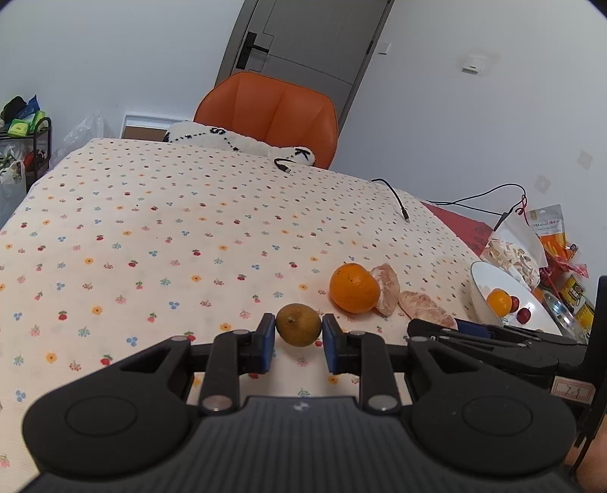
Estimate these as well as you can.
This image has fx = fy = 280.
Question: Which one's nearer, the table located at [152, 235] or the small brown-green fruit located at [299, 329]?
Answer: the small brown-green fruit

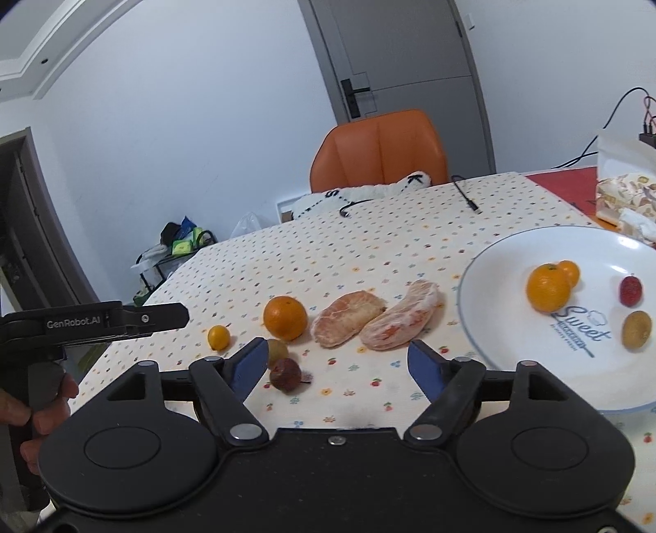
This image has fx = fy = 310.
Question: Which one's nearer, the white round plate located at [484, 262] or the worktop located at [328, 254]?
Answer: the white round plate

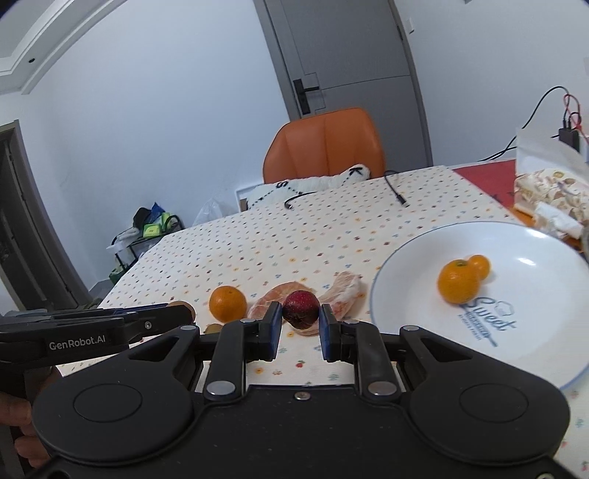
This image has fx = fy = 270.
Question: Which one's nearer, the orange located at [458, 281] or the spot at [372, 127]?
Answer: the orange located at [458, 281]

